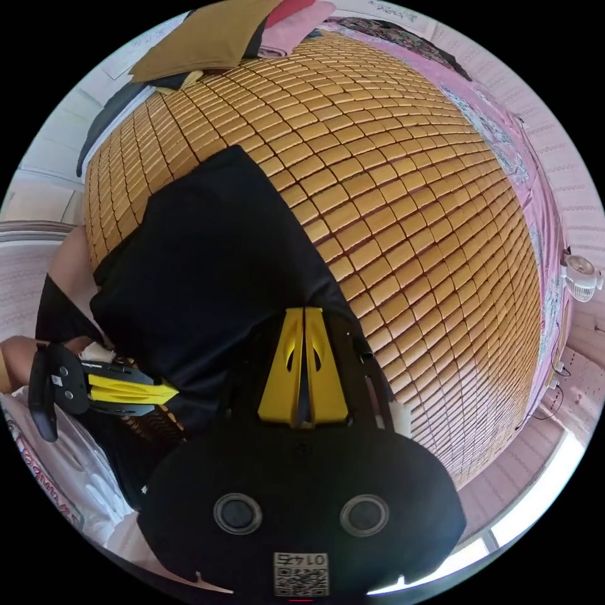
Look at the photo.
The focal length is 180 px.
Prompt: What's the spatial distance between the point at (225, 235) and the point at (410, 404)? (Unit: centimeters) Digits only.
Response: 30.0

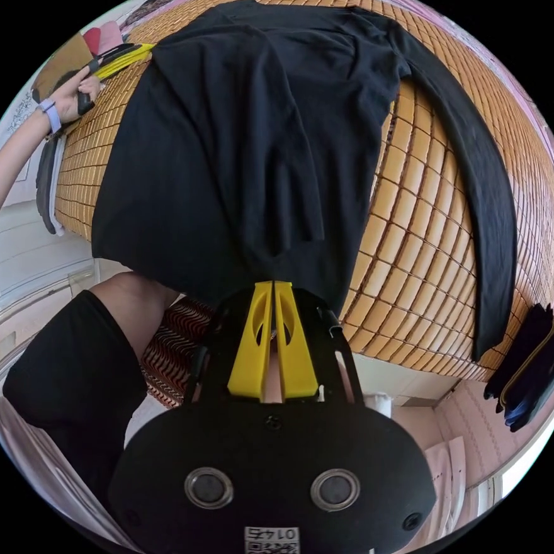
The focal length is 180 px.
Prompt: What's the spatial distance between the point at (212, 428) and the point at (339, 235)? (Unit: centimeters) Digits only.
Response: 17.0

